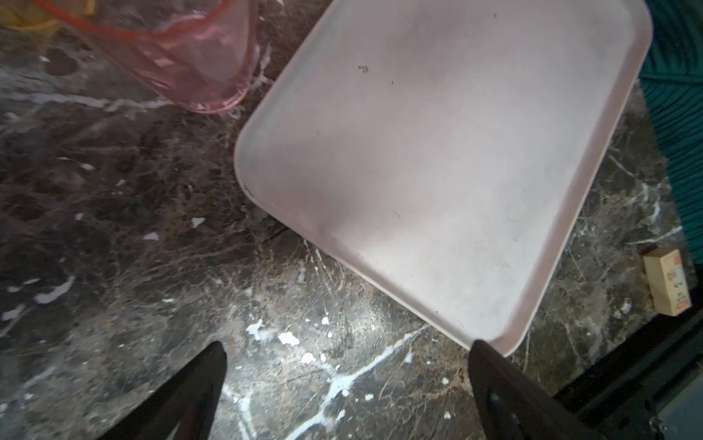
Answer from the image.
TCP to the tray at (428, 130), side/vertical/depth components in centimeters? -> right 7.0 centimetres / up 5.2 centimetres / forward 15.4 centimetres
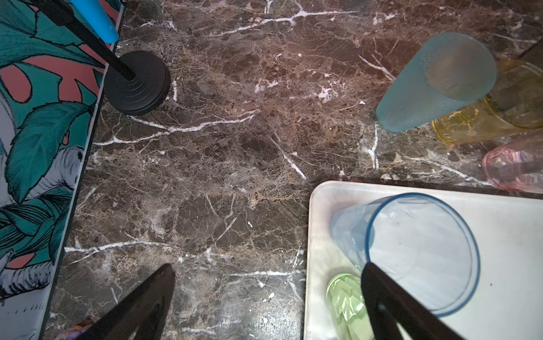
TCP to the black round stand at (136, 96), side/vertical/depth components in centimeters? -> left 22.0 centimetres / up 3.9 centimetres / forward 27.5 centimetres
